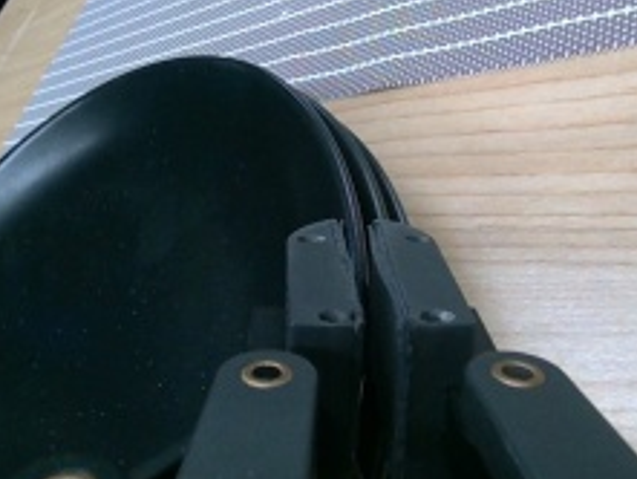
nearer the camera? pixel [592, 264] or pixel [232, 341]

pixel [592, 264]

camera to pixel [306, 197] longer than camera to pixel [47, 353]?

No

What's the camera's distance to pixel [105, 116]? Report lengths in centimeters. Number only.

21.9

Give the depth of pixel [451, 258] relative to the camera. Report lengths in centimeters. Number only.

16.0

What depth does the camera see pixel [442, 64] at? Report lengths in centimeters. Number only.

19.6

